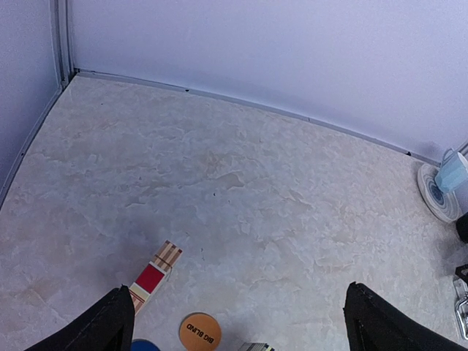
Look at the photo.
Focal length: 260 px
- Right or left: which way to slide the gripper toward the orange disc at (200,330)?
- Left
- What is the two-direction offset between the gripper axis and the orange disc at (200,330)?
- Left: 4.0 cm, then down: 18.6 cm
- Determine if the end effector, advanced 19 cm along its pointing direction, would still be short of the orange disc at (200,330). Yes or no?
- No
